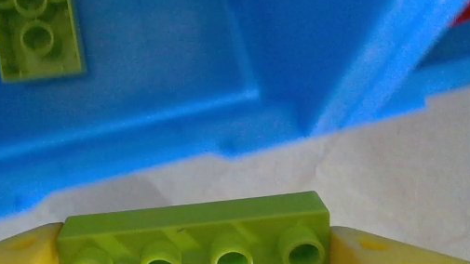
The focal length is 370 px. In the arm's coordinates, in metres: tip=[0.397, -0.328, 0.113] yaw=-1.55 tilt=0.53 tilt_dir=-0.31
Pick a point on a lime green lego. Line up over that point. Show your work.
Lime green lego: pixel (208, 252)
Spot straight below the gripper: (196, 247)
Offset right in the image ≈ 0.002 m
Offset up in the image ≈ 0.001 m
Image right, in the arm's axes = (cos(yaw), sin(yaw)) = (cos(-1.55), sin(-1.55)) = (0.021, -1.000)
Image up, in the arm's axes = (-sin(yaw), cos(yaw)) = (1.000, 0.021)
Move = offset right × image right + offset up × image up = 0.002 × (0.021, -1.000) + 0.001 × (1.000, 0.021) = (0.001, -0.002) m
Target = tip + move = (0.397, -0.328) + (0.001, -0.002) = (0.398, -0.330) m
Length of the move = √(0.001² + (-0.002)²) = 0.002 m
Lined up to begin with (within 0.02 m)? 0.002 < 0.02, so yes
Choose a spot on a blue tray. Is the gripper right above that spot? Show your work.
Blue tray: pixel (134, 140)
Spot straight below the gripper: (196, 247)
Offset right in the image ≈ -0.014 m
Offset up in the image ≈ 0.025 m
Image right, in the arm's axes = (cos(yaw), sin(yaw)) = (cos(-1.55), sin(-1.55)) = (0.021, -1.000)
Image up, in the arm's axes = (-sin(yaw), cos(yaw)) = (1.000, 0.021)
Move = offset right × image right + offset up × image up = -0.014 × (0.021, -1.000) + 0.025 × (1.000, 0.021) = (0.025, 0.015) m
Target = tip + move = (0.397, -0.328) + (0.025, 0.015) = (0.422, -0.313) m
Length of the move = √(0.025² + 0.015²) = 0.029 m
Lined up (within 0.02 m)? 0.029 ≥ 0.02, so no
